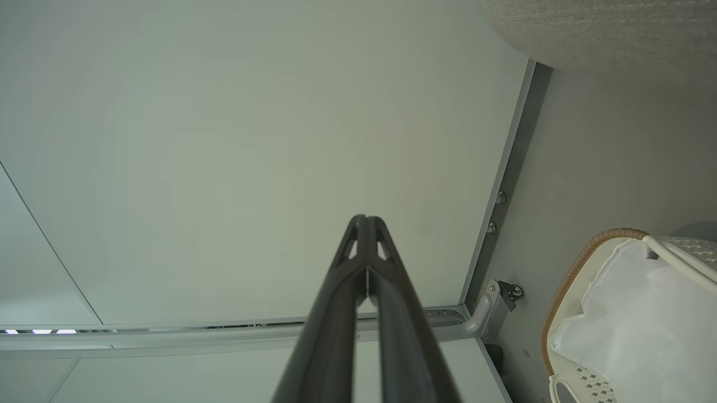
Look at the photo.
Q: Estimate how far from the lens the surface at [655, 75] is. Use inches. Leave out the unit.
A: 6.7
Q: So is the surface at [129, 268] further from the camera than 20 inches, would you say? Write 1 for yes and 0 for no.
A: 1
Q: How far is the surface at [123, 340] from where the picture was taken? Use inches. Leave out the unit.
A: 29.3
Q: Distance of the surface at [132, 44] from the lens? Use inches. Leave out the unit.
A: 18.9
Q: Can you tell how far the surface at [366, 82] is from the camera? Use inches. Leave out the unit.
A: 22.3
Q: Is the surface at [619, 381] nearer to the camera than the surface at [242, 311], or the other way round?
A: surface at [619, 381]
